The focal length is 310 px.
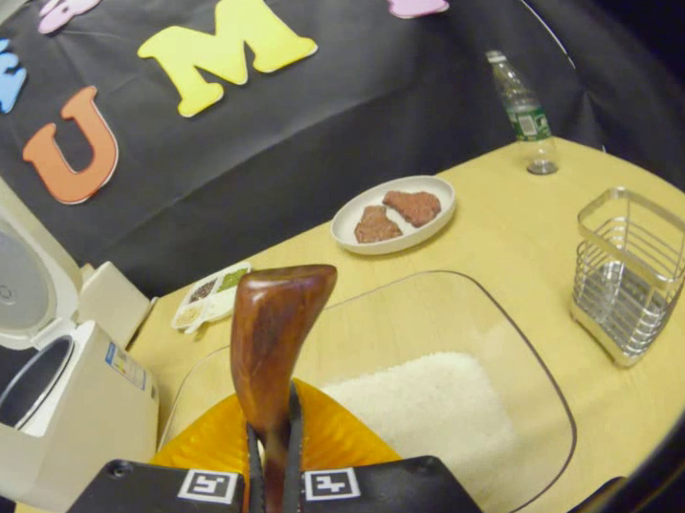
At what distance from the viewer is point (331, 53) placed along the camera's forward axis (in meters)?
0.53

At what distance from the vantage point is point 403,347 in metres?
0.28

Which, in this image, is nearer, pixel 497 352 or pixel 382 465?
pixel 382 465

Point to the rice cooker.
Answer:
(77, 412)

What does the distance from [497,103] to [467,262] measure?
58.8 cm

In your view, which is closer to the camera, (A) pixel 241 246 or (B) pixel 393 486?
(B) pixel 393 486

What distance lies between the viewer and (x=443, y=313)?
0.30 metres

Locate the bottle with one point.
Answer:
(520, 113)

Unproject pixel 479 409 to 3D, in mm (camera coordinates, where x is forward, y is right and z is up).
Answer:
(197, 117, -130)

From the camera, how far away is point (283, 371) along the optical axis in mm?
89

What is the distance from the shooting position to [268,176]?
63.7cm

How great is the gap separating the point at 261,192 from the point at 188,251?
24.4 cm

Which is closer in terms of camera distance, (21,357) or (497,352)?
(497,352)

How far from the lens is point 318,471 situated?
2.43 inches

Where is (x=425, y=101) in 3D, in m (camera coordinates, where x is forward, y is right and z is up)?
(0.606, 0.211, 0.394)

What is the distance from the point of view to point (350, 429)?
9.5 cm

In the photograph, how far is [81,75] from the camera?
41.8cm

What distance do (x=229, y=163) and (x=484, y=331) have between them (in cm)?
59.8

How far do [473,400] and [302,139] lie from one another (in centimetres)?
60.7
